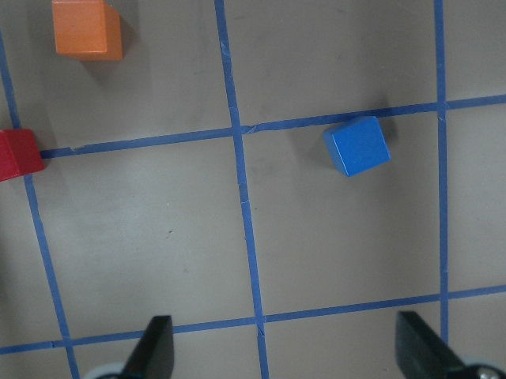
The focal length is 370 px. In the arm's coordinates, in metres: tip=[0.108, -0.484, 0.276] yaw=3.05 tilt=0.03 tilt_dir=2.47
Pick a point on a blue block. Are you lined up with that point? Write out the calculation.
Blue block: pixel (357, 146)
Going straight down, the gripper lands at: (259, 207)
Error right in the picture ≈ 0.102 m
Error up in the picture ≈ 0.072 m
Picture right, in the arm's axes = (cos(yaw), sin(yaw)) = (cos(3.05), sin(3.05)) = (-0.996, 0.091)
Picture up, in the arm's axes = (-sin(yaw), cos(yaw)) = (-0.091, -0.996)
Move = error right × picture right + error up × picture up = 0.102 × (-0.996, 0.091) + 0.072 × (-0.091, -0.996) = (-0.108, -0.062) m
Goal = tip + move = (0.108, -0.484) + (-0.108, -0.062) = (0.000, -0.546) m
Distance to move = √((-0.108)² + (-0.062)²) = 0.125 m
Lined up (within 0.02 m)? 0.125 ≥ 0.02, so no
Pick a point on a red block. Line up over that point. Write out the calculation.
Red block: pixel (20, 155)
Going straight down, the gripper lands at: (259, 207)
Error right in the picture ≈ -0.249 m
Error up in the picture ≈ 0.070 m
Picture right, in the arm's axes = (cos(yaw), sin(yaw)) = (cos(3.05), sin(3.05)) = (-0.996, 0.091)
Picture up, in the arm's axes = (-sin(yaw), cos(yaw)) = (-0.091, -0.996)
Move = error right × picture right + error up × picture up = -0.249 × (-0.996, 0.091) + 0.070 × (-0.091, -0.996) = (0.242, -0.092) m
Goal = tip + move = (0.108, -0.484) + (0.242, -0.092) = (0.350, -0.576) m
Distance to move = √(0.242² + (-0.092)²) = 0.259 m
Lined up before moving (within 0.02 m)? 0.259 ≥ 0.02, so no
